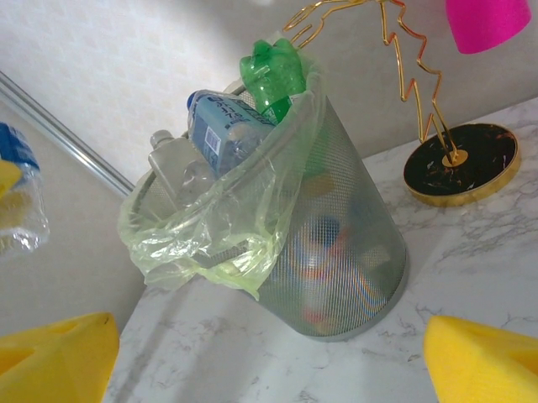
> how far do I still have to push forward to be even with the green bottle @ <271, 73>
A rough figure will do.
0.27 m.
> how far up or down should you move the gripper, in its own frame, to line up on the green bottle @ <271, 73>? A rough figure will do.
0.05 m up.
